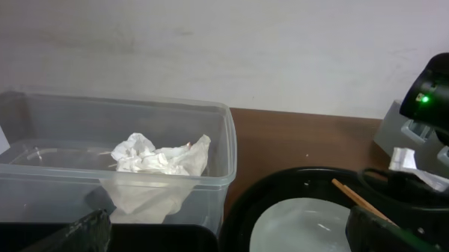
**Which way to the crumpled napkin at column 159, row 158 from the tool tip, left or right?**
Left.

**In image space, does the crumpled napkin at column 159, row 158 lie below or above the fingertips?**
Above.

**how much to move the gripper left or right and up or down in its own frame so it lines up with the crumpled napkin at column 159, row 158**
Left: 9.5 cm, down: 10.0 cm.

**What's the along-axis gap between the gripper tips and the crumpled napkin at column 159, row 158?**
20.9 cm.

